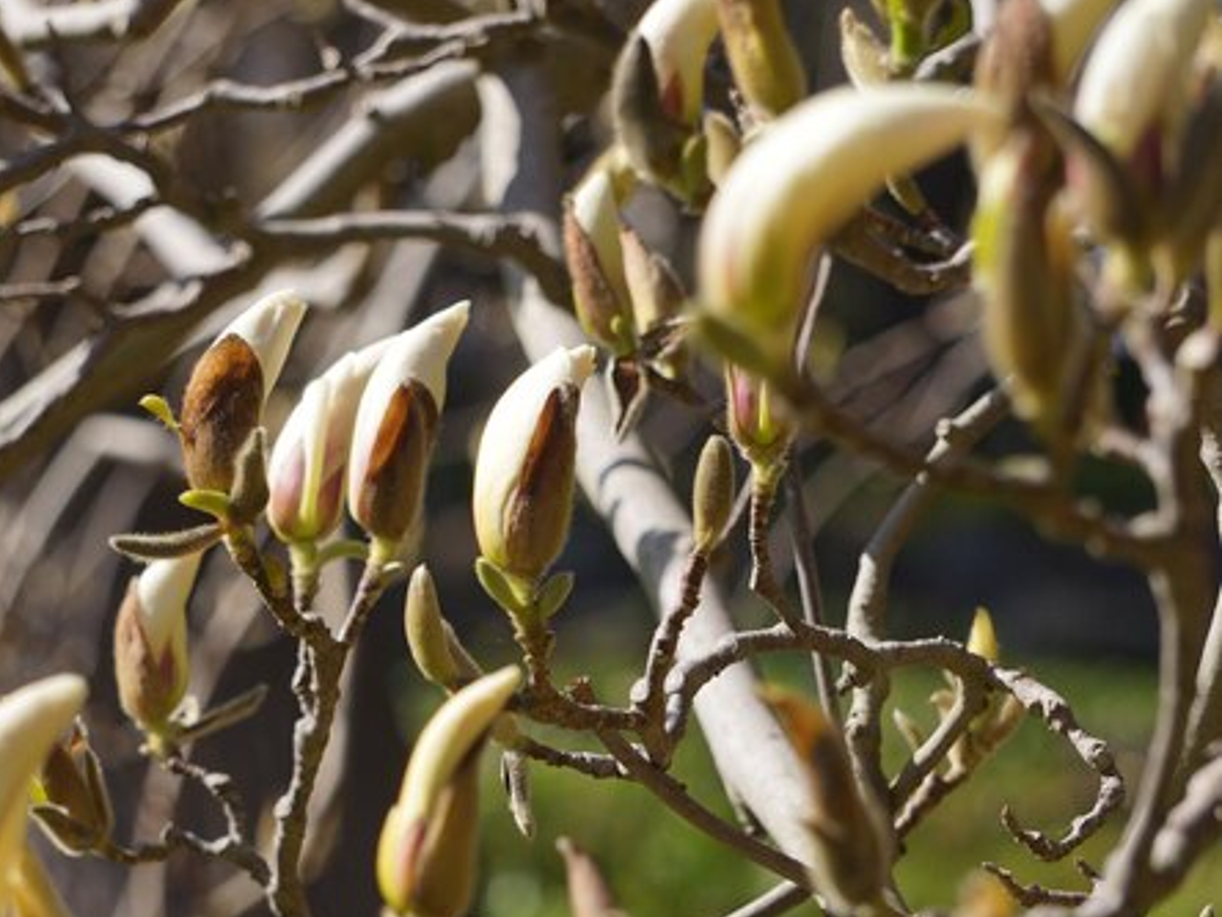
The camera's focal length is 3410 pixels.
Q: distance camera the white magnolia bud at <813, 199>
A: The depth is 582 mm.
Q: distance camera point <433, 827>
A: The depth is 668 mm.
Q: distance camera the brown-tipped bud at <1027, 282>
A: The depth is 569 mm.
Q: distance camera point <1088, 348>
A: The depth is 581 mm.
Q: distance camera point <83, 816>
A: The depth is 810 mm.
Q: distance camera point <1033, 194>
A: The depth is 574 mm.
